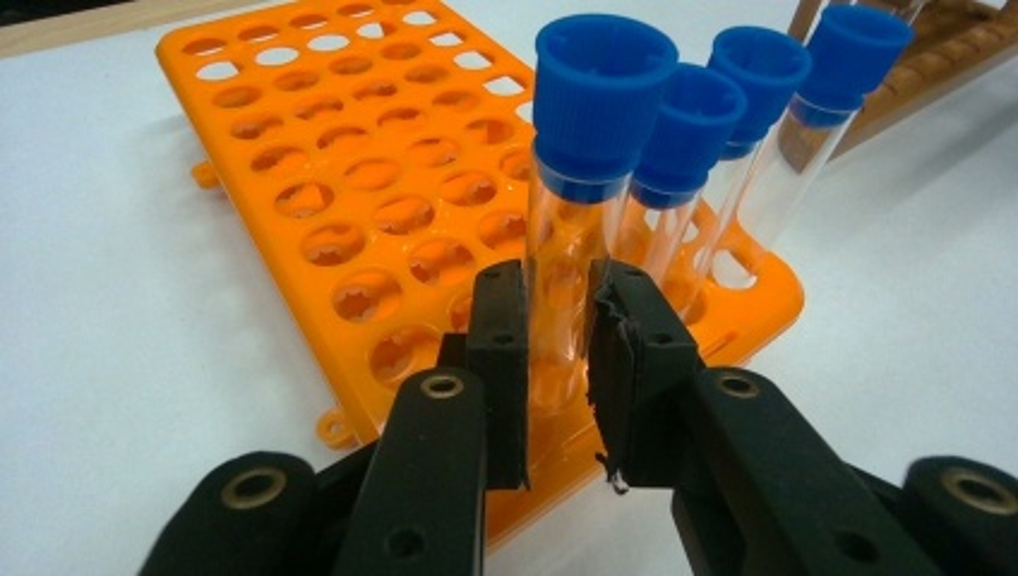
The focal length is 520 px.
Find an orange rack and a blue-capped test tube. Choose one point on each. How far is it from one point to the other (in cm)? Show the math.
Orange rack: pixel (354, 102), depth: about 19.4 cm
Blue-capped test tube: pixel (702, 114), depth: about 7.3 cm
Difference in the image plane: about 9.6 cm
Depth difference = 19.4 - 7.3 = 12.1 cm
Distance = sqrt(difference in the image plane^2 + depth difference^2) = sqrt(9.6^2 + 12.1^2) = 15.4 cm
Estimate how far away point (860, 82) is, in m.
0.097
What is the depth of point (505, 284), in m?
0.095
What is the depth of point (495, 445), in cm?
8.1
